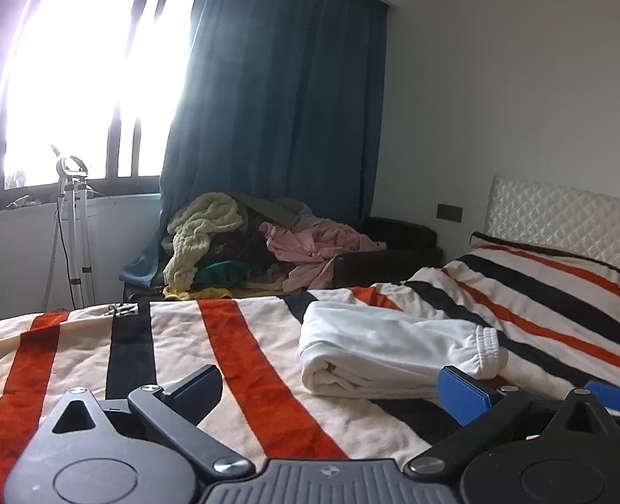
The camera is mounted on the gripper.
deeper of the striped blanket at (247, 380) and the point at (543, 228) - The point at (543, 228)
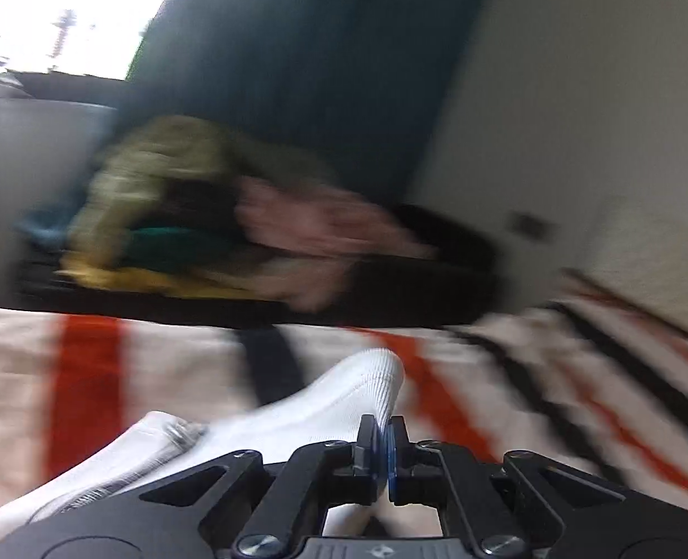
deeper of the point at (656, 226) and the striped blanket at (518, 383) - The point at (656, 226)
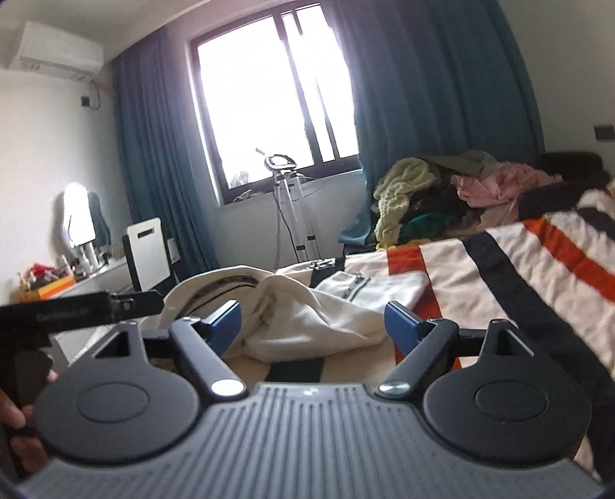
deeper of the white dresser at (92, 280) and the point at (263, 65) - The point at (263, 65)
